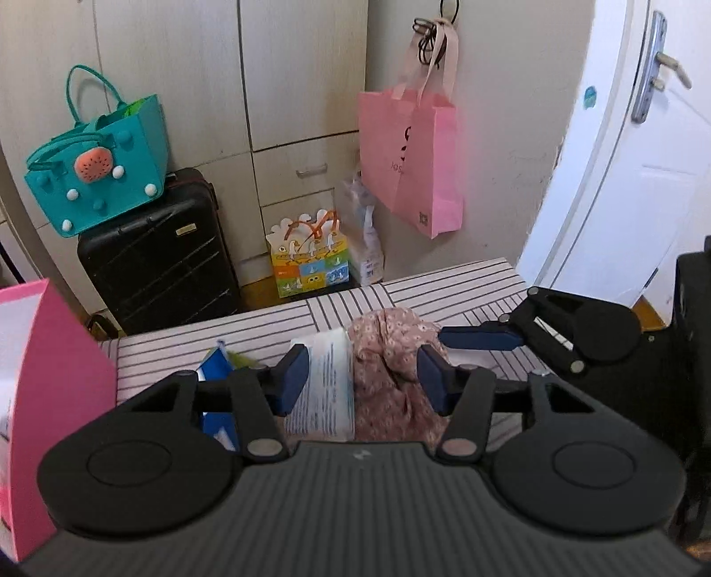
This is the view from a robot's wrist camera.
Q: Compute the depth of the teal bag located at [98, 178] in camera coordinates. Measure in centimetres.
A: ~48.5 centimetres
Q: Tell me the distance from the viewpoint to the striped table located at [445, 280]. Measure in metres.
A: ~0.322 metres
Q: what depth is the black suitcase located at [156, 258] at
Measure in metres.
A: ~0.654 metres
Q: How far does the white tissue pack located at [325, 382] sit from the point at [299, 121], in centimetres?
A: ~83.3 centimetres
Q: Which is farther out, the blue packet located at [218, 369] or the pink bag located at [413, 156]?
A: the pink bag
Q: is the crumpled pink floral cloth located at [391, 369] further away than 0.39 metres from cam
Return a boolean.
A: false
